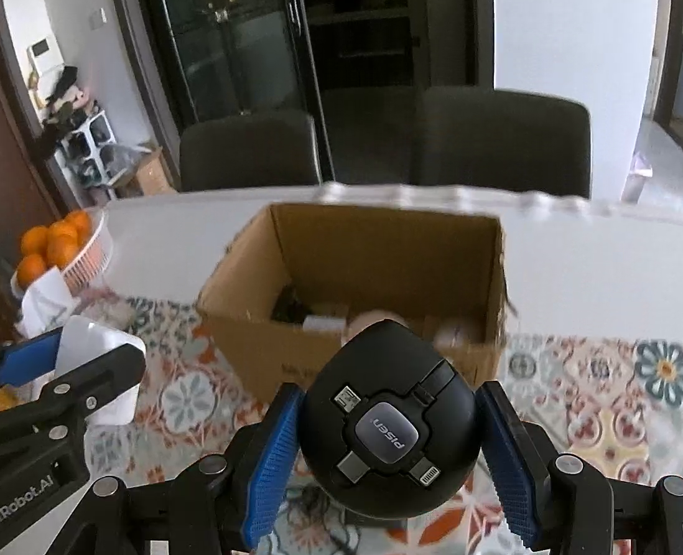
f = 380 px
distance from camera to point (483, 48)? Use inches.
Roughly 42.6in.
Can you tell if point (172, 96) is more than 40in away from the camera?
Yes
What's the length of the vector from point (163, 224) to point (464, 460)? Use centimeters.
About 75.6cm apart.
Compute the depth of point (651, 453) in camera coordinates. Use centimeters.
I'd estimate 25.4cm.
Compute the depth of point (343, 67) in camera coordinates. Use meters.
That's 3.019m.
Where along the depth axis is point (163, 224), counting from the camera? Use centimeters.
71.7cm from the camera.
